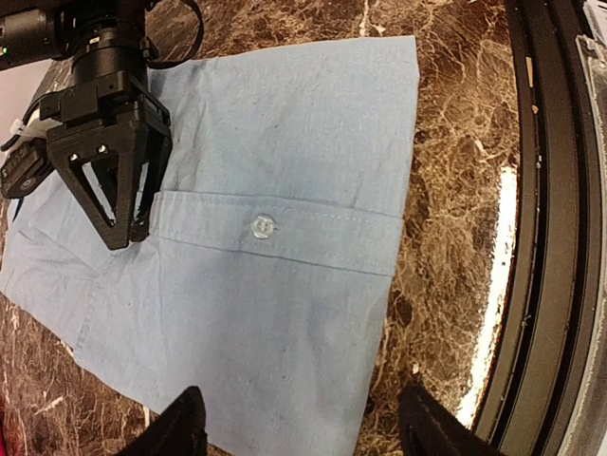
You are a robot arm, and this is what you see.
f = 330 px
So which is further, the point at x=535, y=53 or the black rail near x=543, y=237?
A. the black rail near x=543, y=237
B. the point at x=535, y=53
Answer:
B. the point at x=535, y=53
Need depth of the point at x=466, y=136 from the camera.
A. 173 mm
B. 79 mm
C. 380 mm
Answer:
A. 173 mm
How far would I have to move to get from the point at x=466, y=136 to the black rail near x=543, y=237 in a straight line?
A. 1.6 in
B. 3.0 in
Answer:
B. 3.0 in
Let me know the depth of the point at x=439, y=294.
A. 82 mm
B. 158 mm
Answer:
B. 158 mm
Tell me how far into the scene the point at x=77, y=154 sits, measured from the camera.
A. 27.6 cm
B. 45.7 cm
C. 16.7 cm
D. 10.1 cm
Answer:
C. 16.7 cm
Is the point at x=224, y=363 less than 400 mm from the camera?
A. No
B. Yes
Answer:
B. Yes
